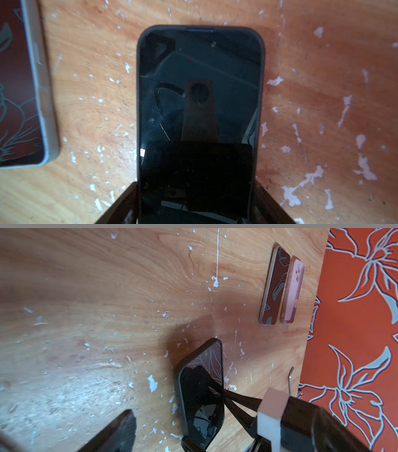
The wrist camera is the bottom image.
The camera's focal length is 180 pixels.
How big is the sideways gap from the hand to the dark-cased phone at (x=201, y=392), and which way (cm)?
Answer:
Something like 2.3 centimetres to the left.
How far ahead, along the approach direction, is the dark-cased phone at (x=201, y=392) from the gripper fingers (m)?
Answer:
The dark-cased phone at (x=201, y=392) is 0.095 metres ahead.
